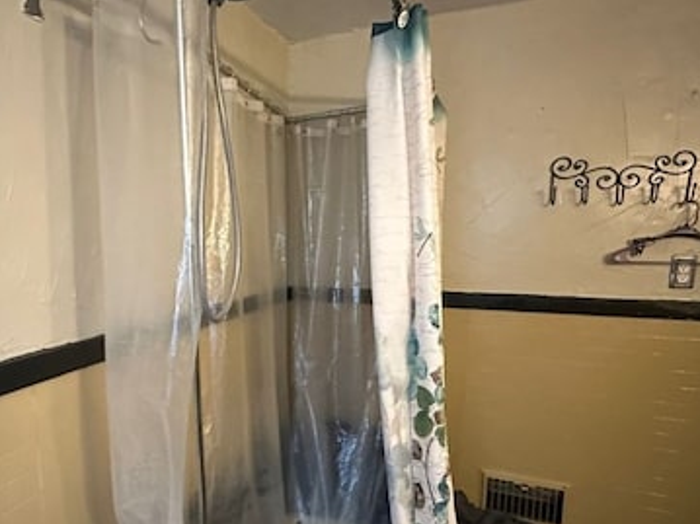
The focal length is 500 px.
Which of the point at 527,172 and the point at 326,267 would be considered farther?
the point at 527,172

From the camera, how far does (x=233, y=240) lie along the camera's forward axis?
1193 millimetres

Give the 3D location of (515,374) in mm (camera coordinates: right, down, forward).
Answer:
(577, 430, 1968)

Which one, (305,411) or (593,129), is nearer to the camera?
(305,411)

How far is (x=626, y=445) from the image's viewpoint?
189 cm

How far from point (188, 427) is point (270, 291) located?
1.87 ft

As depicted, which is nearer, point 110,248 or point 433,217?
point 110,248

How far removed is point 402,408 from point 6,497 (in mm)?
805

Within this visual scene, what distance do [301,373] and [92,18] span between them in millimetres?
1114

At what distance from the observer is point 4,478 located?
772 millimetres

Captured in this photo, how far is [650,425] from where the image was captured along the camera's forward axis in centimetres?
188

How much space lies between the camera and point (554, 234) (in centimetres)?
192

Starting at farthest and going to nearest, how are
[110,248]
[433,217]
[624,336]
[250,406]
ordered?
[624,336] → [250,406] → [433,217] → [110,248]

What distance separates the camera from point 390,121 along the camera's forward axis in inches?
41.6

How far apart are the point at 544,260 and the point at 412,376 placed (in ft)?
3.37

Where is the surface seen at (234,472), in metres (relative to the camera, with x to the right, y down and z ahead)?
(-0.32, 0.57, 1.26)

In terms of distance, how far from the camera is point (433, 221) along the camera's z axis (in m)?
1.08

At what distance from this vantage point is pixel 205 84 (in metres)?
0.90

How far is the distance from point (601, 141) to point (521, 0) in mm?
540

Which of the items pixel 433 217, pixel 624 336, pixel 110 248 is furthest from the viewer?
pixel 624 336

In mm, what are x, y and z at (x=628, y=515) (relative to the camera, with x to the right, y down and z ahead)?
(939, 900, 1902)

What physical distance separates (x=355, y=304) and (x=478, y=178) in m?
0.74

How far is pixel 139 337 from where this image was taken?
2.96 feet
